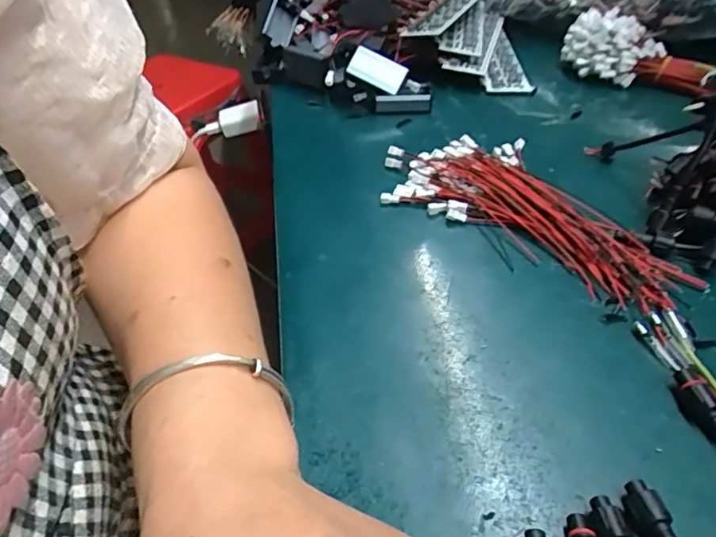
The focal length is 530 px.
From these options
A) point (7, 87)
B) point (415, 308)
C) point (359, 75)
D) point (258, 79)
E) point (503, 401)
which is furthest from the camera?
point (258, 79)

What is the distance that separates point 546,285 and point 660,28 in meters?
0.354

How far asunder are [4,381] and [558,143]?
40.1 centimetres

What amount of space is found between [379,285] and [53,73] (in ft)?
0.632

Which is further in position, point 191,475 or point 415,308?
point 415,308

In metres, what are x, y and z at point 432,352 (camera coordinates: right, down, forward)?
(0.039, 0.044, 0.278)

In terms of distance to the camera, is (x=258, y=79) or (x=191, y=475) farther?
(x=258, y=79)

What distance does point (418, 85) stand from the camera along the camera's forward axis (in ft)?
1.543

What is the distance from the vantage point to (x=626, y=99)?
48.2cm

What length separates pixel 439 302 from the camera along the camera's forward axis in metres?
0.306

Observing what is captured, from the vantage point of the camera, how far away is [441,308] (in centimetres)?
30.2

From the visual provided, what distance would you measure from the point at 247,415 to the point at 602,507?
0.458ft

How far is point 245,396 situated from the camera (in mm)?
195

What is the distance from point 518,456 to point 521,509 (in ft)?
0.079

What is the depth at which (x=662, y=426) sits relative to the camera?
238mm

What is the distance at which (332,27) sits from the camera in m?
0.537

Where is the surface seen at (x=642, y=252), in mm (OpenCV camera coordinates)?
(169, -9, 316)

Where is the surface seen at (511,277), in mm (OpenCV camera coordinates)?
(92, 5, 318)

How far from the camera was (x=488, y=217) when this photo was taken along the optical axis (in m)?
0.355

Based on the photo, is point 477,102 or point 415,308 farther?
point 477,102

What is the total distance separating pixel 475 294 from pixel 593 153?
0.176m

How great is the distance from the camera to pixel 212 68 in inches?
43.02

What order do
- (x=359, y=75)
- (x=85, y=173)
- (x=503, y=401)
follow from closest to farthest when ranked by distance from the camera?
(x=85, y=173) < (x=503, y=401) < (x=359, y=75)
